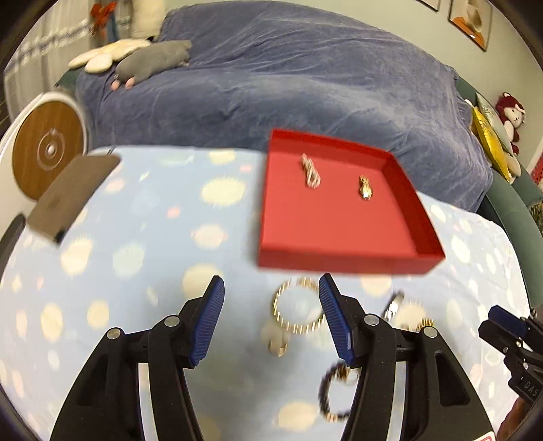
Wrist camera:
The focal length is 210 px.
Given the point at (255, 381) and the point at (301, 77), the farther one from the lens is the point at (301, 77).
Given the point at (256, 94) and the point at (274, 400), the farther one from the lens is the point at (256, 94).
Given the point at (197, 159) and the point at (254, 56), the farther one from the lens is the point at (254, 56).
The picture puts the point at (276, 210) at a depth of 28 centimeters.
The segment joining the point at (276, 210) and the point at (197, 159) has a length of 17 centimeters.
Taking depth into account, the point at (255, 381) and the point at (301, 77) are 105 centimeters apart.
